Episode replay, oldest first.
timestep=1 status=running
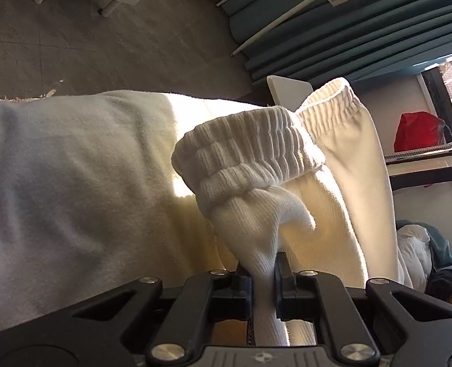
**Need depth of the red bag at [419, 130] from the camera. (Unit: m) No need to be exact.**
1.22 meters.

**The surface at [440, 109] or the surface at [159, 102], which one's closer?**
The surface at [159, 102].

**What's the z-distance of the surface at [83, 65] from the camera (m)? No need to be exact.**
0.97 meters.

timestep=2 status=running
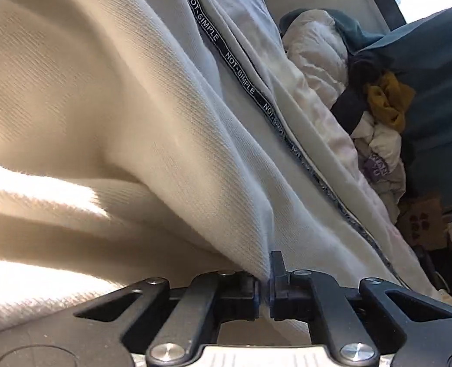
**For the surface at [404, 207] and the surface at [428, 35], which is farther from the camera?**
The surface at [404, 207].

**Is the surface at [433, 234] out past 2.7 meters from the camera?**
No.

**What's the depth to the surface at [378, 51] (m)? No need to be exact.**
1.13 meters.

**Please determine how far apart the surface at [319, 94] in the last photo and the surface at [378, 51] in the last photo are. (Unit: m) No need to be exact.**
0.47 meters.

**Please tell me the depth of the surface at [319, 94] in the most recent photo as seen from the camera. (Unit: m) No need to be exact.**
0.92 meters.

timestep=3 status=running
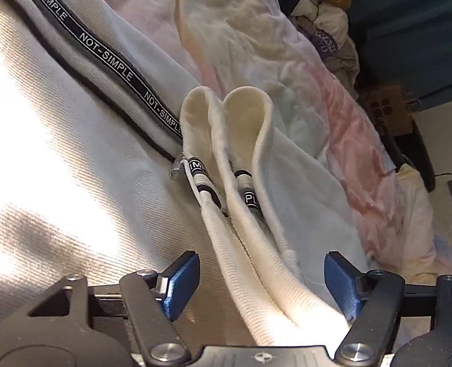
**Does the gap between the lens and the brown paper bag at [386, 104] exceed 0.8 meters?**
Yes.

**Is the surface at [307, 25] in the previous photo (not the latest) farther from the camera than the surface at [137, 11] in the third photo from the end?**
No.

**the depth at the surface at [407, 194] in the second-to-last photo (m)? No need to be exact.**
1.69 meters.

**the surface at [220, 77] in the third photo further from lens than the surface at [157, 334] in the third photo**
Yes.

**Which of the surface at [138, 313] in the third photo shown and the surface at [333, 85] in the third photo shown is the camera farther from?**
The surface at [333, 85] in the third photo shown.

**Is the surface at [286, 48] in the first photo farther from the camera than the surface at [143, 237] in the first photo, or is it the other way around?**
The surface at [286, 48] in the first photo.

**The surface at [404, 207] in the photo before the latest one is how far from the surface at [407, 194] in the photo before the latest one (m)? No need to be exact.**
0.11 meters.

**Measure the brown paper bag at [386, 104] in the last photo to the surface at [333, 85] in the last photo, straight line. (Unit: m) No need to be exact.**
1.23 meters.

